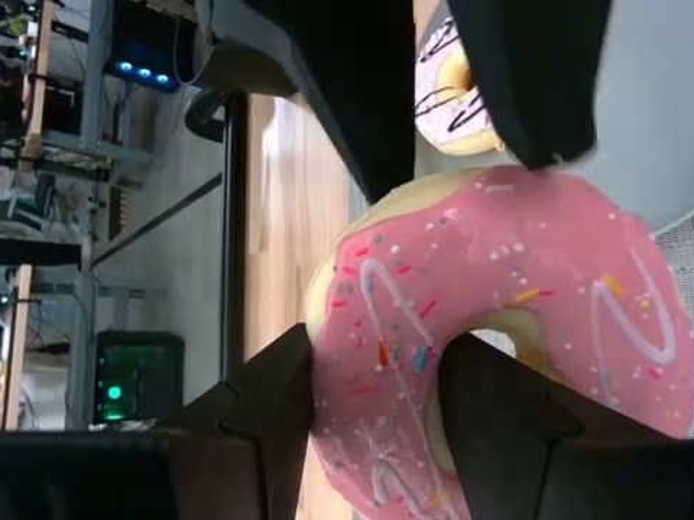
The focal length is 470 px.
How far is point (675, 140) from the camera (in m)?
0.19
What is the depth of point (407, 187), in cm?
9.2
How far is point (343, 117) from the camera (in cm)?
12.1
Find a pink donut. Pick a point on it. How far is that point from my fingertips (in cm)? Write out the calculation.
Where the fingertips would meet: pixel (378, 347), depth ≈ 11.0 cm
Pink donut: pixel (490, 246), depth ≈ 8.0 cm
Ahead = object depth - fingertip depth = 8.0 - 11.0 = -3.0 cm
Right of the fingertips ≈ 1.7 cm
Down from the fingertips ≈ -2.2 cm
Straight-line distance = √(ahead² + right² + down²) = √((-3.0)² + 1.7² + (-2.2)²) = 4.1 cm
